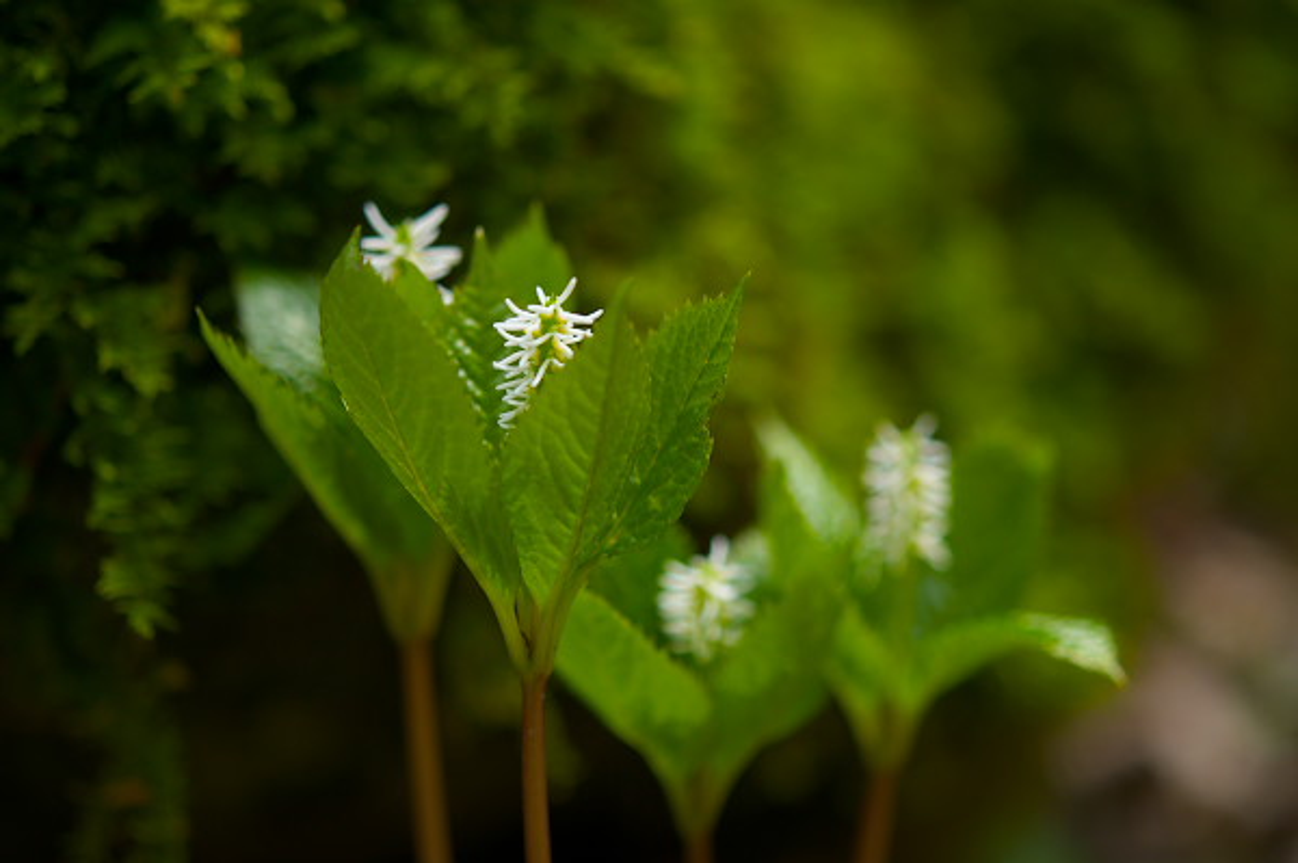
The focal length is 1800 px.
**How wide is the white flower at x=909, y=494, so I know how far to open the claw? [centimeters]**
1.6

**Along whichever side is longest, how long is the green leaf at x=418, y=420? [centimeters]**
6.5

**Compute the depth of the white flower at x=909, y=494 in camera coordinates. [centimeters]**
36.0

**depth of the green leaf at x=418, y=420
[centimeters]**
27.7

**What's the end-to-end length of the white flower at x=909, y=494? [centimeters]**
2.7

